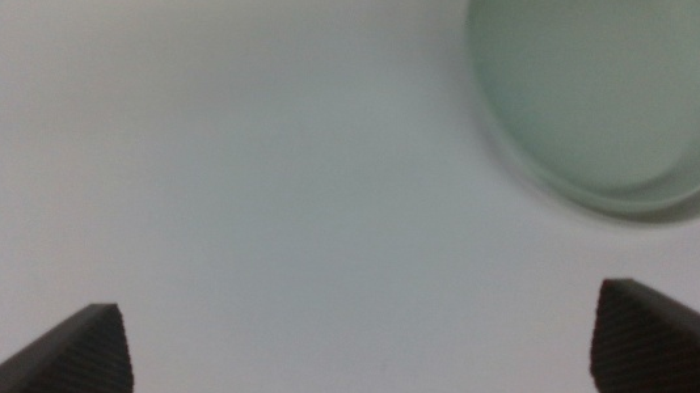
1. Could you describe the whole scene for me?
This is a blurry close view of a plain, pale surface with a round, light green dish partly cut off at the upper right. Two dark shapes, probably the gripper's fingers, poke in at the bottom left and bottom right corners. The rest of the surface looks empty.
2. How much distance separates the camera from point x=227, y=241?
35 cm
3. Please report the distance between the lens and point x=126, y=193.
36 cm
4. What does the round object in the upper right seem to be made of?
It looks like smooth plastic or glazed ceramic, though the blur makes it hard to tell which.
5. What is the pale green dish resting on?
It is resting on a plain, whitish surface.
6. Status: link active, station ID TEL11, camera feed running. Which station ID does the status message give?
The station ID is TEL11.
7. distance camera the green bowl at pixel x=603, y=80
40 cm
